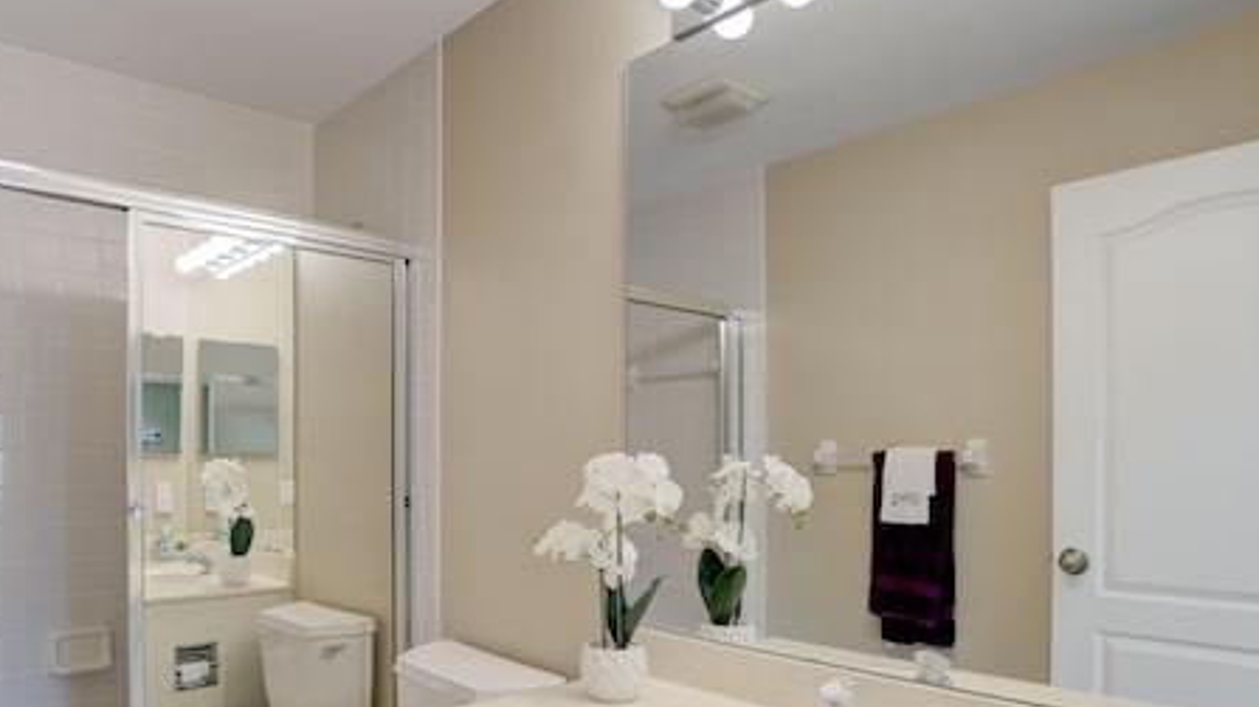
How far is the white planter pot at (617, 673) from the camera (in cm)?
163.0
